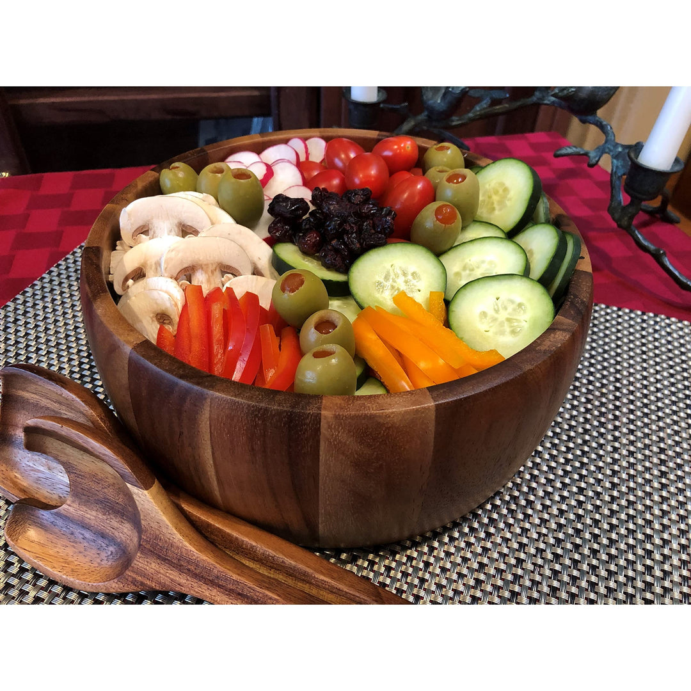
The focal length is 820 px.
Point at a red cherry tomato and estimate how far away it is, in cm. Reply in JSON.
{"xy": [408, 202], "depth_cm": 46.2}
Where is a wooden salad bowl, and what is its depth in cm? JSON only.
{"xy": [326, 436], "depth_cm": 32.7}
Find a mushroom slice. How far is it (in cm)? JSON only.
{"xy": [161, 218], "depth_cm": 43.9}
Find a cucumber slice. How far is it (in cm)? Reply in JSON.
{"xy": [501, 312], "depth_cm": 40.1}
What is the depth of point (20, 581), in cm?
35.9
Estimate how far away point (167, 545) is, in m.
0.35
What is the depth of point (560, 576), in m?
0.37
